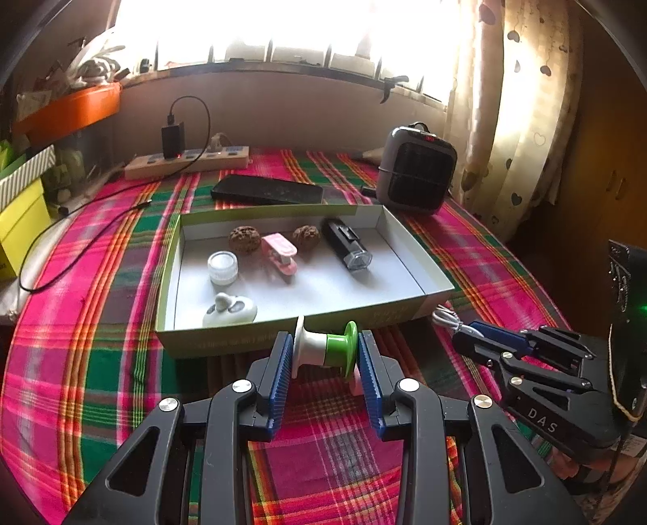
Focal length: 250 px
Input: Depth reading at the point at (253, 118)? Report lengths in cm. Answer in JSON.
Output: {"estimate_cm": 48.1}
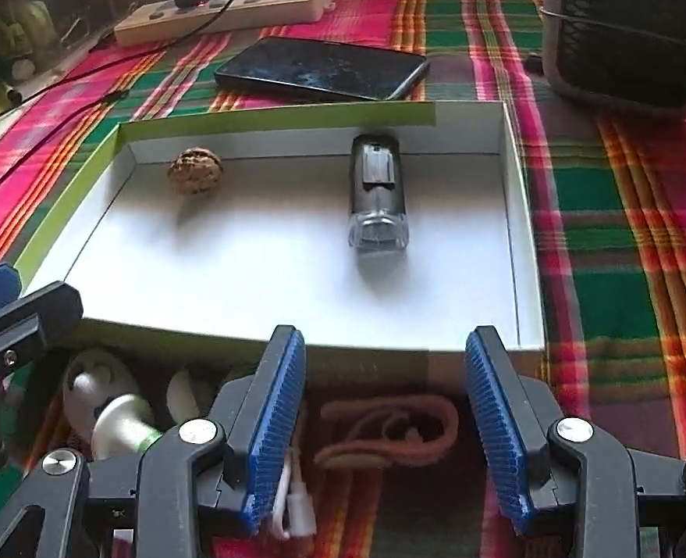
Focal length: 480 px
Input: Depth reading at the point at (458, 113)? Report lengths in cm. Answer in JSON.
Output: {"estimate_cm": 23.7}
